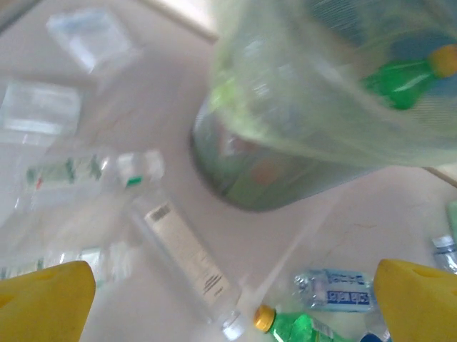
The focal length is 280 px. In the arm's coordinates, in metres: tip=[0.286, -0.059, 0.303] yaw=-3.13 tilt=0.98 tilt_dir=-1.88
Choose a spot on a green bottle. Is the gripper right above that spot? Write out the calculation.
Green bottle: pixel (297, 327)
Going straight down, the gripper lands at: (129, 298)
Offset right in the picture ≈ 0.202 m
Offset up in the picture ≈ -0.033 m
Picture right, in the arm's axes = (cos(yaw), sin(yaw)) = (cos(-3.13), sin(-3.13)) = (-1.000, -0.012)
Picture up, in the arm's axes = (-sin(yaw), cos(yaw)) = (0.012, -1.000)
Move = offset right × picture right + offset up × picture up = 0.202 × (-1.000, -0.012) + (-0.033) × (0.012, -1.000) = (-0.202, 0.031) m
New position = tip + move = (0.286, -0.059) + (-0.202, 0.031) = (0.084, -0.028) m
Length of the move = √((-0.202)² + 0.031²) = 0.204 m
Lined up (within 0.02 m)? 0.204 ≥ 0.02, so no
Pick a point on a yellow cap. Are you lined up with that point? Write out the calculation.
Yellow cap: pixel (264, 317)
Going straight down, the gripper lands at: (129, 298)
Offset right in the picture ≈ 0.163 m
Offset up in the picture ≈ -0.022 m
Picture right, in the arm's axes = (cos(yaw), sin(yaw)) = (cos(-3.13), sin(-3.13)) = (-1.000, -0.012)
Picture up, in the arm's axes = (-sin(yaw), cos(yaw)) = (0.012, -1.000)
Move = offset right × picture right + offset up × picture up = 0.163 × (-1.000, -0.012) + (-0.022) × (0.012, -1.000) = (-0.163, 0.020) m
New position = tip + move = (0.286, -0.059) + (-0.163, 0.020) = (0.123, -0.039) m
Length of the move = √((-0.163)² + 0.020²) = 0.164 m
Lined up (within 0.02 m)? 0.164 ≥ 0.02, so no
